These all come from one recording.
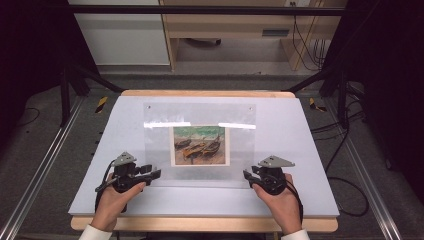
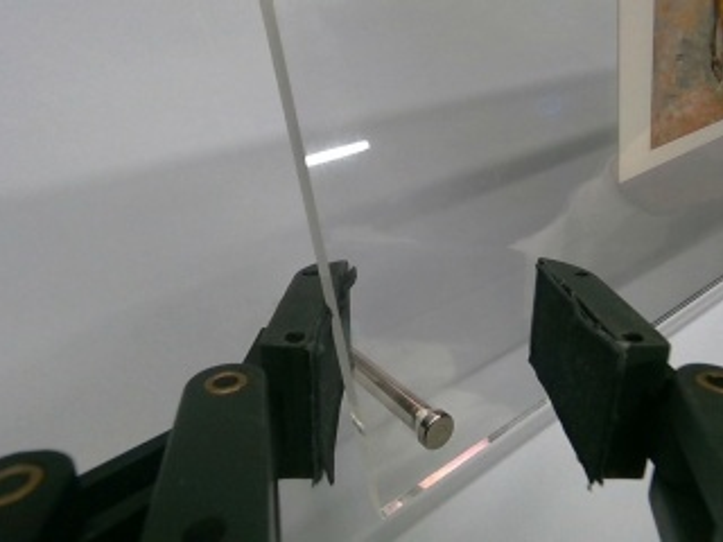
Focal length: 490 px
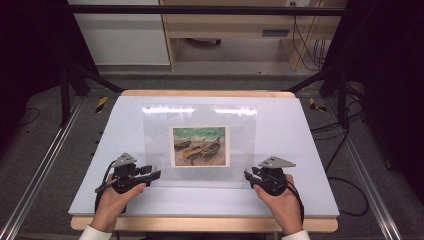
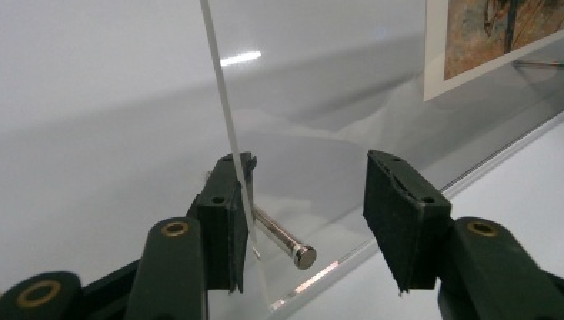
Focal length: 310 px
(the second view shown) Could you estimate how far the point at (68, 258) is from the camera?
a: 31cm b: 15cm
b
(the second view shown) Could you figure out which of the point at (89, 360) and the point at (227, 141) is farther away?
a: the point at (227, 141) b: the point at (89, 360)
a
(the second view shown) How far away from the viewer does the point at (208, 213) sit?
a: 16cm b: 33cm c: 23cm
a
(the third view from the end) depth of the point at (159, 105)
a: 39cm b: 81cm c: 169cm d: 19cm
d
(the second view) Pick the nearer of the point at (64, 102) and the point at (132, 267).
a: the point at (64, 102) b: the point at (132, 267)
b
